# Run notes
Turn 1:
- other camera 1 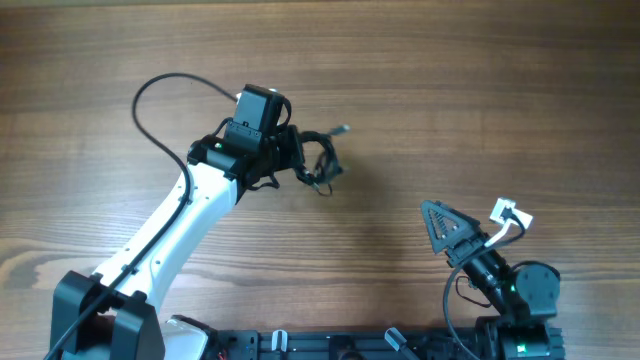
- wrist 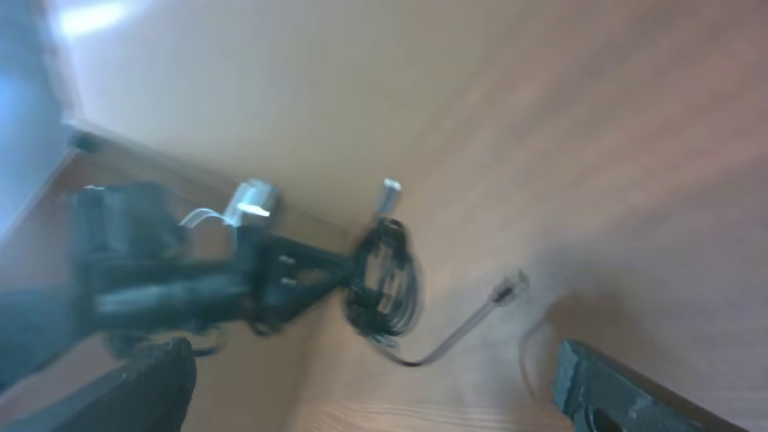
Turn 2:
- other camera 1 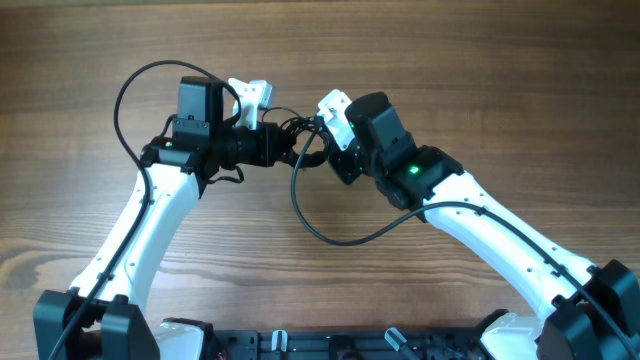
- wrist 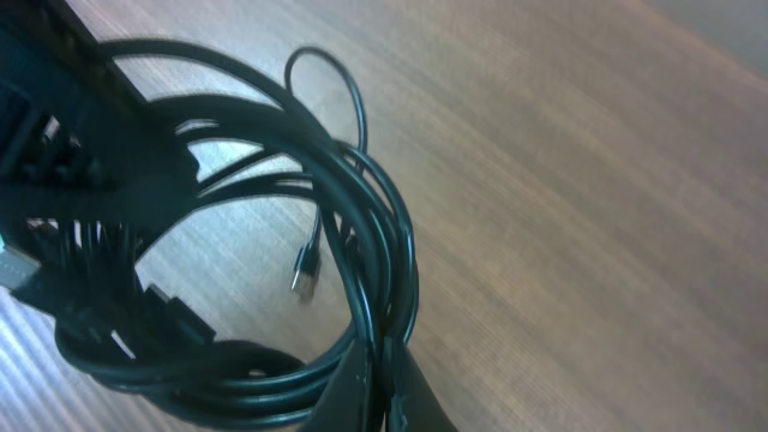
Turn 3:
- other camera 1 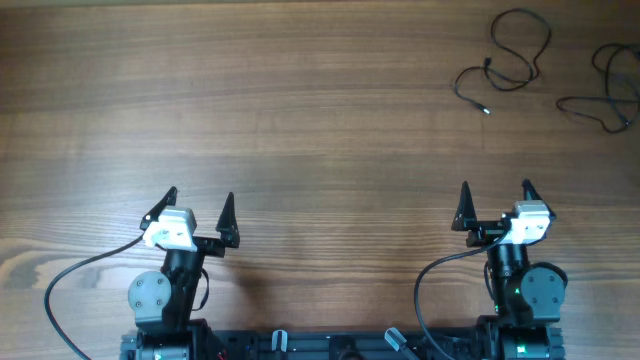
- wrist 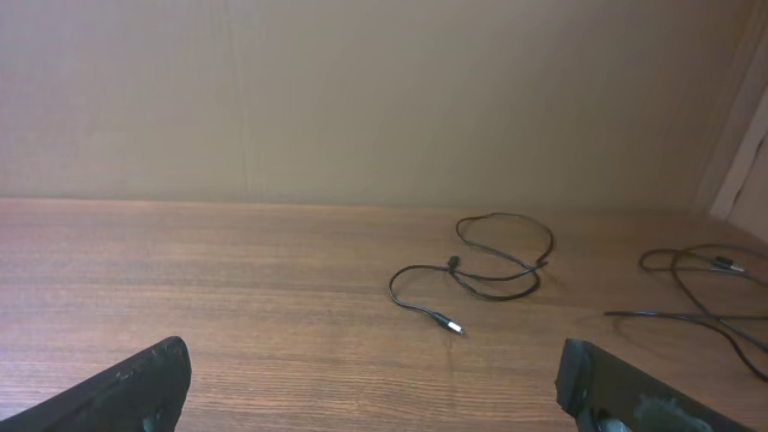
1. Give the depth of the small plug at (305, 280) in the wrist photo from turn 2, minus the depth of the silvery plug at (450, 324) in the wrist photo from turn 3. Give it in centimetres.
-11.1 cm
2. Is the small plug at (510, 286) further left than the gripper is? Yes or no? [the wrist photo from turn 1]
No
